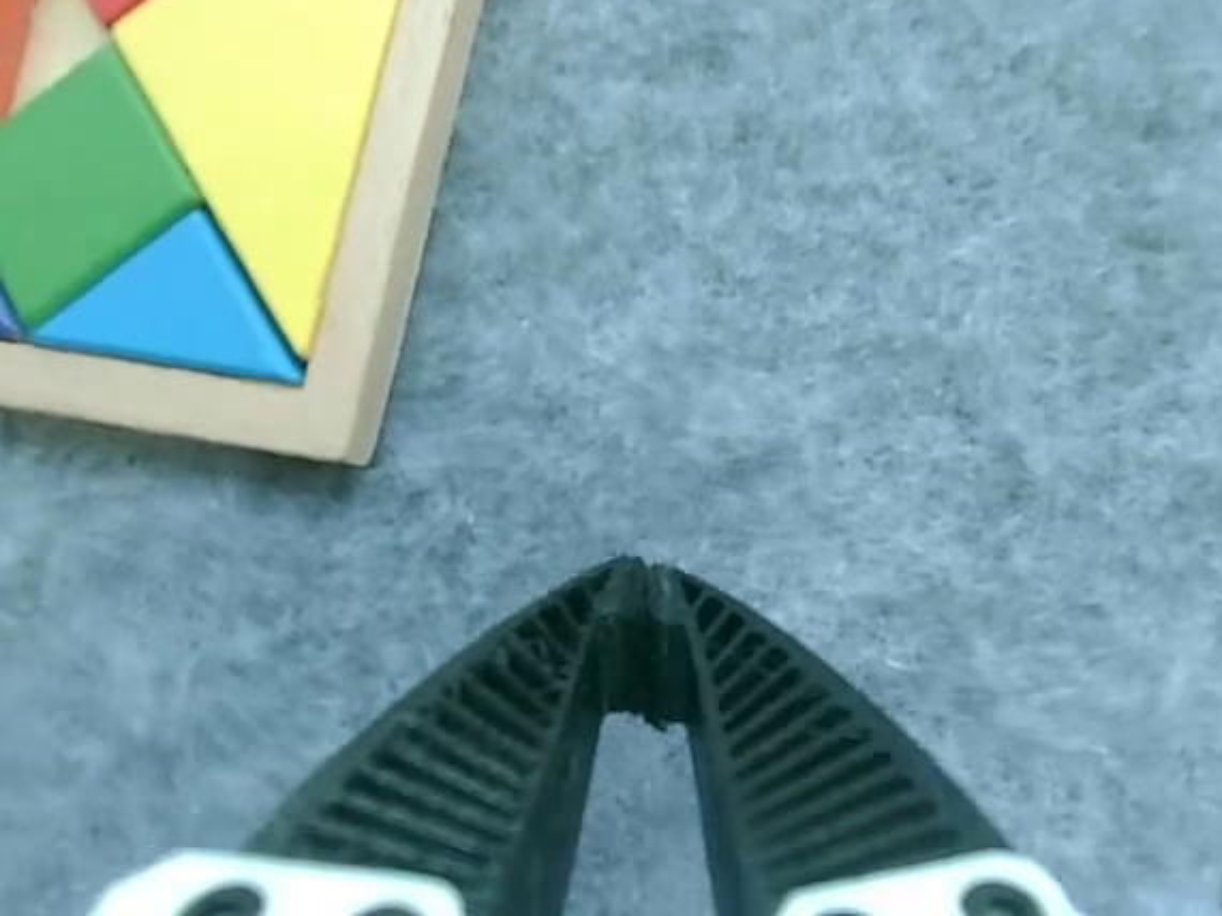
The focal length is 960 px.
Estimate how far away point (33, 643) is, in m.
0.153
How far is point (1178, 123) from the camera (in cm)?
14.1
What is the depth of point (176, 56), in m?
0.155
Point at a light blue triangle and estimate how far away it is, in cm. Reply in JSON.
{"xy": [161, 307], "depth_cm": 14.9}
